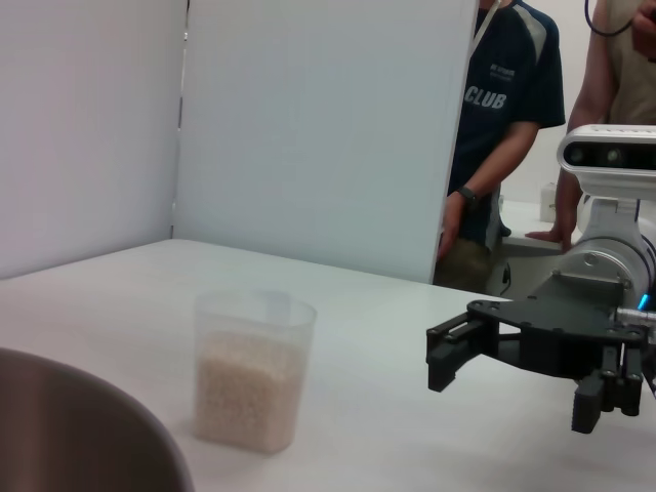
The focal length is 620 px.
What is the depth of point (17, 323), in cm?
51.2
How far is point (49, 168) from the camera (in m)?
0.662
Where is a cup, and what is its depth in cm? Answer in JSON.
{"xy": [253, 335], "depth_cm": 34.2}
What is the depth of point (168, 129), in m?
0.880
